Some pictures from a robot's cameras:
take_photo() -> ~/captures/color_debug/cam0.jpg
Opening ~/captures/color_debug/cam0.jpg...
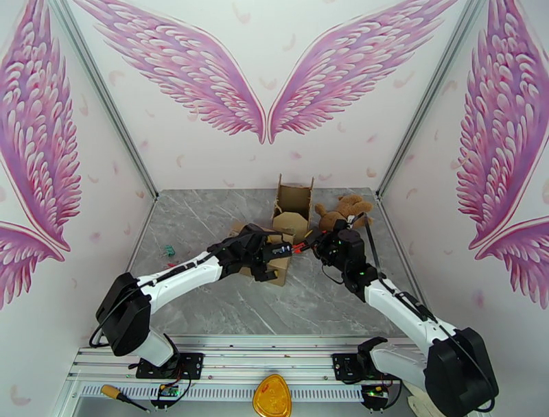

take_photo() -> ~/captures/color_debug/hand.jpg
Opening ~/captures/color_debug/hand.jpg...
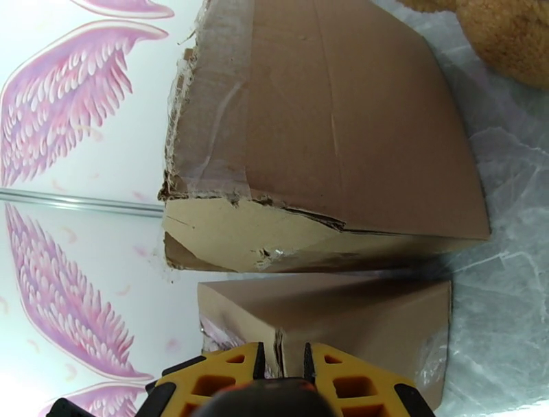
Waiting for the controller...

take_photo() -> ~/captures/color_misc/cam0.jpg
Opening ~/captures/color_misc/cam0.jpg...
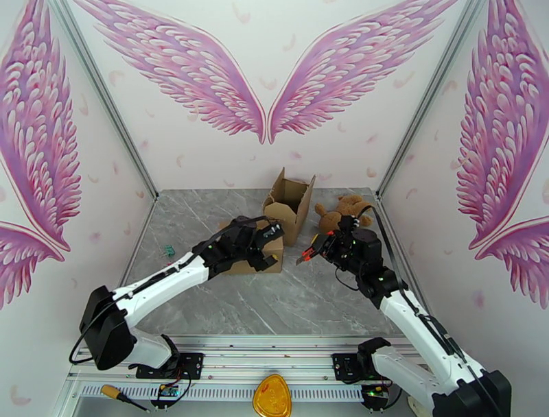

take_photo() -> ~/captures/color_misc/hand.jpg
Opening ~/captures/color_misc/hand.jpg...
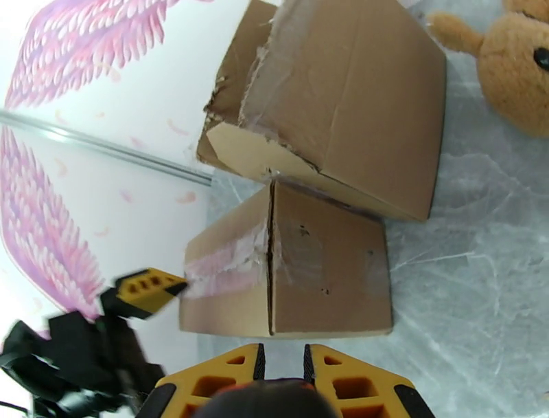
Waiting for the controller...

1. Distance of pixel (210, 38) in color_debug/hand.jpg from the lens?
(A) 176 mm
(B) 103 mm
(B) 103 mm
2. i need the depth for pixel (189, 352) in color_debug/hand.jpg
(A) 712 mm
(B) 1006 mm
(A) 712 mm
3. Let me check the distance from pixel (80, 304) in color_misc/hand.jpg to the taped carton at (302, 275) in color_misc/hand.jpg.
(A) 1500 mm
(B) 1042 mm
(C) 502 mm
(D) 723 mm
(D) 723 mm
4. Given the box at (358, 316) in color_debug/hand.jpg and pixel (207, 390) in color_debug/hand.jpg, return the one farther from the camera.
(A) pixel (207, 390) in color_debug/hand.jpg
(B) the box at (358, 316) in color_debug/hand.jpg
(B) the box at (358, 316) in color_debug/hand.jpg
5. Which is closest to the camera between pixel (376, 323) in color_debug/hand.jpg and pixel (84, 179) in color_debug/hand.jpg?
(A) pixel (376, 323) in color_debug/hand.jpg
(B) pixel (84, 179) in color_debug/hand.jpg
(A) pixel (376, 323) in color_debug/hand.jpg
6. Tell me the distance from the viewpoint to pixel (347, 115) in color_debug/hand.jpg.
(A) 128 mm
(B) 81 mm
(A) 128 mm
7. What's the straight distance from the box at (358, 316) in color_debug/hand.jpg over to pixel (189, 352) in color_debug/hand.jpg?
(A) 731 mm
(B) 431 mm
(A) 731 mm
